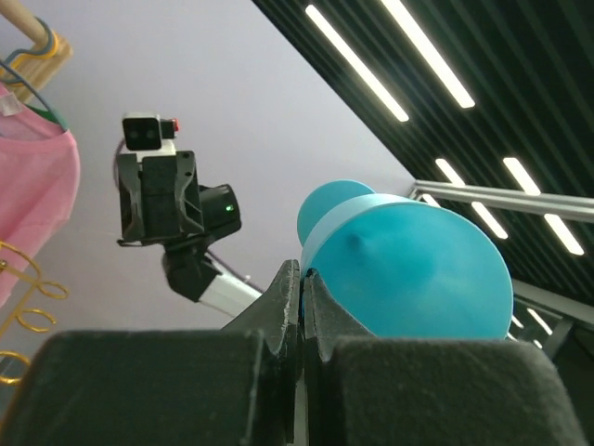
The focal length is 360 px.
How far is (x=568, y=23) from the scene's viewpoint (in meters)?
1.572

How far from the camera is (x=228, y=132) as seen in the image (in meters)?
0.846

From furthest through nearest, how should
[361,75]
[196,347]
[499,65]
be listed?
[361,75], [499,65], [196,347]

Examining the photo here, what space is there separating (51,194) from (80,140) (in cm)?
21.6

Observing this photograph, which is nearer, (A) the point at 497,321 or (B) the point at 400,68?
(A) the point at 497,321

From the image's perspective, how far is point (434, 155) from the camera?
11.110ft

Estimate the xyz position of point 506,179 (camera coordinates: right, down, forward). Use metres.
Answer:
(1.646, -0.377, 2.906)

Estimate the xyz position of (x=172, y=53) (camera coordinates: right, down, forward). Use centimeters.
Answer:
(-28.2, -37.3, 77.6)

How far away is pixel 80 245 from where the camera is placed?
78.1 centimetres

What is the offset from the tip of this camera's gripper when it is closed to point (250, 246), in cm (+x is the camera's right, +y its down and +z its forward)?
(-13.1, 3.2, 76.0)

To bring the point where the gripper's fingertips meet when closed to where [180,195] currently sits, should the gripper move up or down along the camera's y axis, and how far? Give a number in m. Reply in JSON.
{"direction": "up", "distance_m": 0.052}

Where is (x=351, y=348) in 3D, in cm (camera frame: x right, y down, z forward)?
(0.5, 1.1, 3.4)

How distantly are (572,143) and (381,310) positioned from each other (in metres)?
2.495

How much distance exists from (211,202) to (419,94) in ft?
8.694

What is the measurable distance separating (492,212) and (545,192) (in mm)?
885

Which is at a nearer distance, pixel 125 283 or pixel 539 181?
pixel 125 283

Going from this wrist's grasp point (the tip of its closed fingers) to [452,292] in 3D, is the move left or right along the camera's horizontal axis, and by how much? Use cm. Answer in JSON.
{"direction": "right", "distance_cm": 6.8}

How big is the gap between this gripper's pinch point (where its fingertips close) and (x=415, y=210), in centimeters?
5.5

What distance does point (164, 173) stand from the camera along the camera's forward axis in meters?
0.419

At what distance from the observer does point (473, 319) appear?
0.154 m

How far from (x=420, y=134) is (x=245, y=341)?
347.2cm

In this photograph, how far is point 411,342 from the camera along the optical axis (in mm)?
34

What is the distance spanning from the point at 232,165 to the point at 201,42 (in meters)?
0.276

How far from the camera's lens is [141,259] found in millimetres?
828

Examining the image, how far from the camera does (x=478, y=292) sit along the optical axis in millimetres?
154

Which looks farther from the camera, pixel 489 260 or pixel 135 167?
pixel 135 167

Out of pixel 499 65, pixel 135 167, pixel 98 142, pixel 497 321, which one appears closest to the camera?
pixel 497 321
